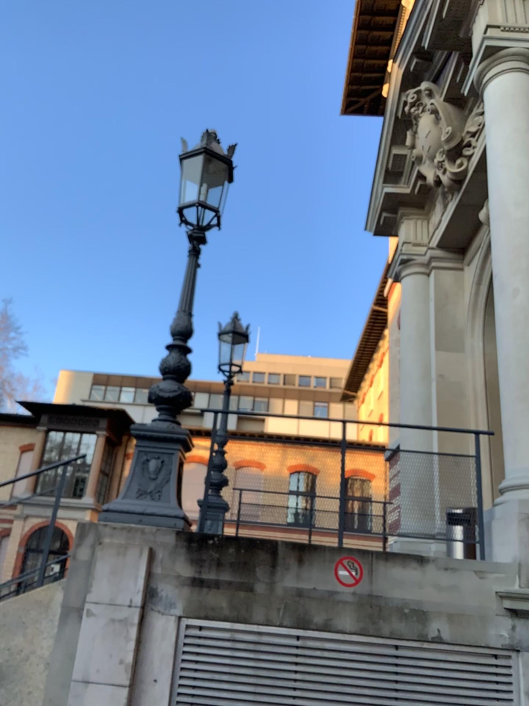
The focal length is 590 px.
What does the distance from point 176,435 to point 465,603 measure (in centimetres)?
242

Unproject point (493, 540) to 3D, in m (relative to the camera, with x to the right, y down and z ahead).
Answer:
(1.65, 1.40, 4.24)

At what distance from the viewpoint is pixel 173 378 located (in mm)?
4934

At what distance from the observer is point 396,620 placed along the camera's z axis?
3982mm

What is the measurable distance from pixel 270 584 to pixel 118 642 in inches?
41.4

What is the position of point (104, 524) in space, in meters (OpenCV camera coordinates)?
(-1.13, 1.27, 4.22)

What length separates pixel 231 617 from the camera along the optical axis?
157 inches

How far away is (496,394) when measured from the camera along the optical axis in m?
4.89

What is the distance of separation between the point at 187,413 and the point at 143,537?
114cm

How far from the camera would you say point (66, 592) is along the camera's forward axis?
4.01 meters

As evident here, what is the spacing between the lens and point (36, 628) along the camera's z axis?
408 cm

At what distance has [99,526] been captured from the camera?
4188 millimetres

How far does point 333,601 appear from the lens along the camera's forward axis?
158 inches

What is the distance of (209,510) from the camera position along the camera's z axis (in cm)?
464

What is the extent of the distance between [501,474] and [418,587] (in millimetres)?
1250

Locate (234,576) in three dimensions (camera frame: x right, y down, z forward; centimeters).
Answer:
(-20, 159, 407)
